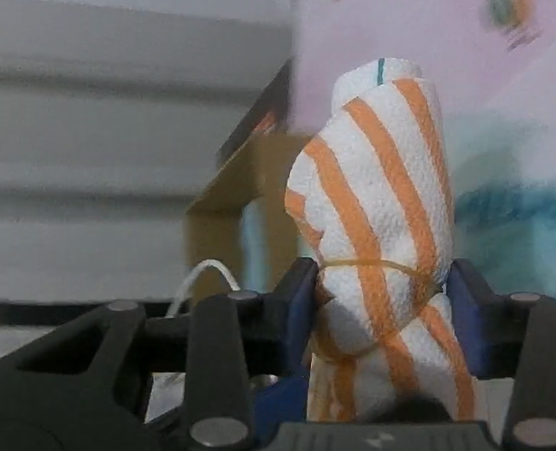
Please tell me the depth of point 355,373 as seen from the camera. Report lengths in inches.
5.0 in.
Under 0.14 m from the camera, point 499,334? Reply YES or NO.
YES.
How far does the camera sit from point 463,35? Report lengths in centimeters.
36.1 cm.
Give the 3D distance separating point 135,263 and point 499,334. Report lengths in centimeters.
I'd say 179.8 cm.
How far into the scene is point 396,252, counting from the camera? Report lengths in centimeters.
Looks like 13.0 cm.
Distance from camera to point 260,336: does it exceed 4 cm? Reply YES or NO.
YES.
